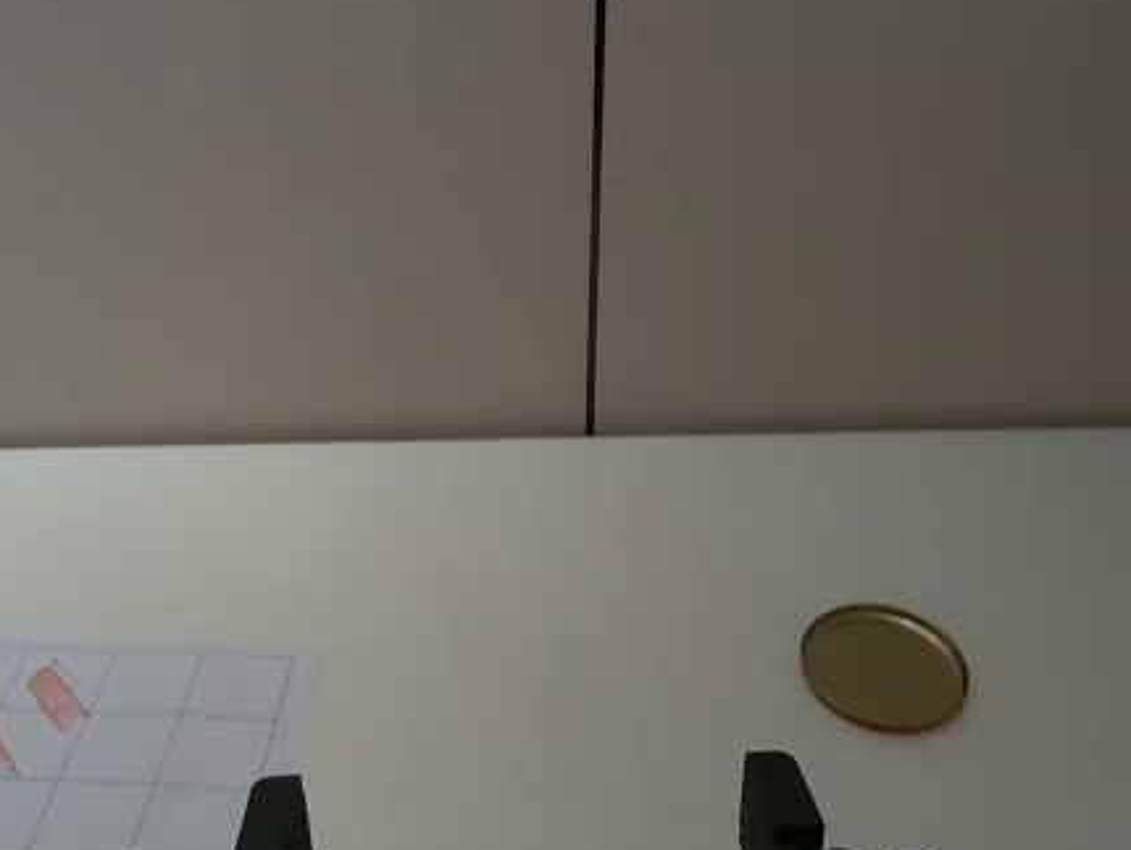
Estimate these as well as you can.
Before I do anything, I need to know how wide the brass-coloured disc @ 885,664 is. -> 6.3 centimeters
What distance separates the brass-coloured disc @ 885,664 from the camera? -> 39.9 centimeters
